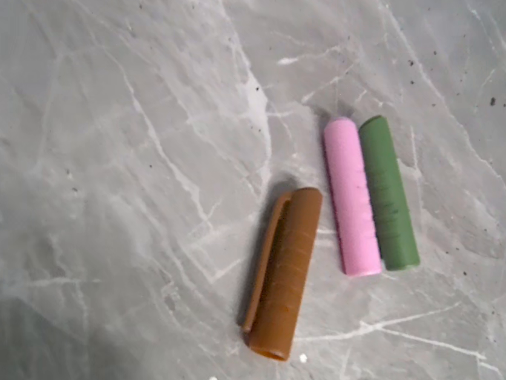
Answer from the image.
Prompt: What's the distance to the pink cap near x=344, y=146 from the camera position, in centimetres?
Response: 15.8 centimetres

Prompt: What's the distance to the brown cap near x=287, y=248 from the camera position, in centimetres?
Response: 13.7 centimetres

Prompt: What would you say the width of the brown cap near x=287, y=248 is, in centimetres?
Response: 1.6 centimetres

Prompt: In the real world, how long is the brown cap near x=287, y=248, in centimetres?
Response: 5.6 centimetres

